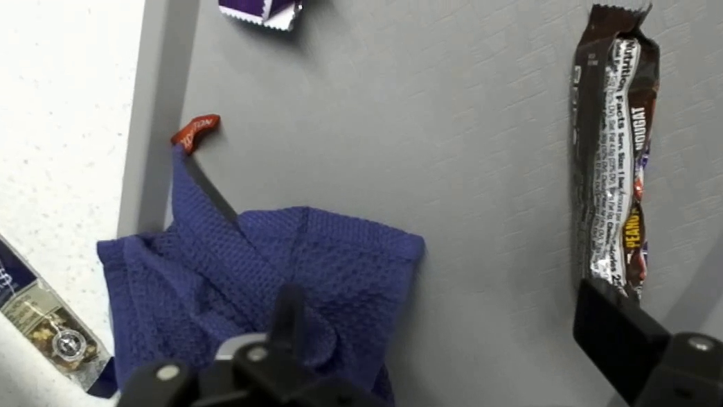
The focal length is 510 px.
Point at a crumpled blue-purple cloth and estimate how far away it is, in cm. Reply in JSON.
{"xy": [341, 256], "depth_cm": 25.6}
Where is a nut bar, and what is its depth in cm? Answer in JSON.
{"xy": [25, 298], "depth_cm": 32.6}
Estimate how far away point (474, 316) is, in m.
0.270
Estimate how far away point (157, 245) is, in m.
0.261
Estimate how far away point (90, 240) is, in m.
0.319
